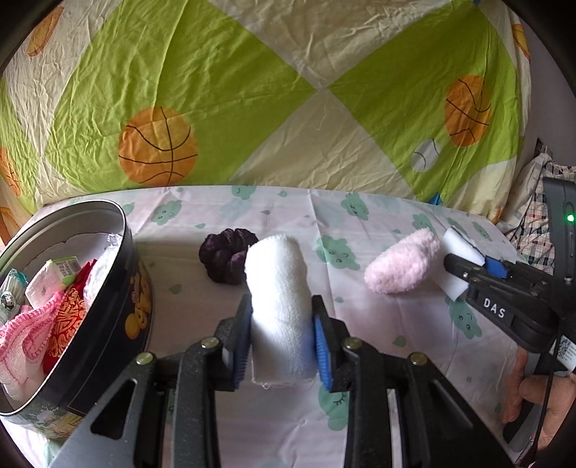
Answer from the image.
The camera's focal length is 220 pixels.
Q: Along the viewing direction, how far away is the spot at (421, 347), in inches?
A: 5.8 inches
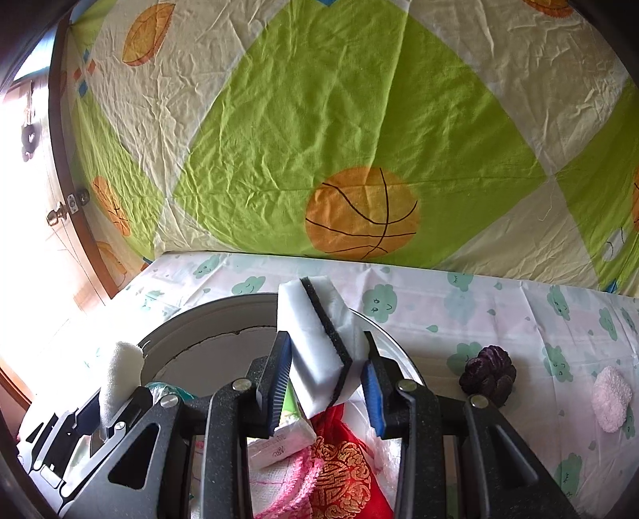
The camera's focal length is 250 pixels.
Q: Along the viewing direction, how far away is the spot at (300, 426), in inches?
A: 4.8 inches
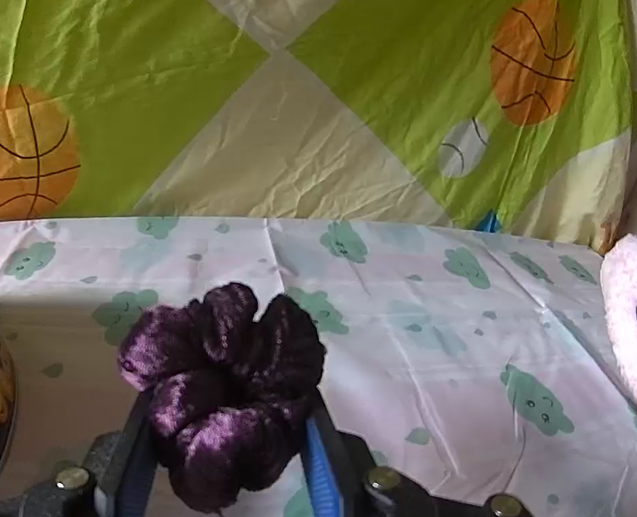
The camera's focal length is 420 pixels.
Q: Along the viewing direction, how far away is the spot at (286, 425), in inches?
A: 3.8 inches
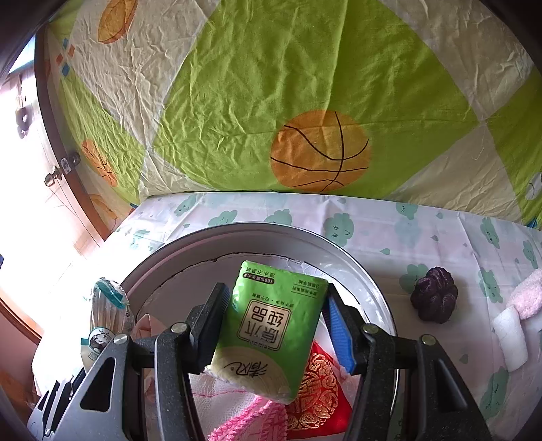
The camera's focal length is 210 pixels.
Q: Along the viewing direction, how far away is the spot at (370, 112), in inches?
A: 8.0 inches
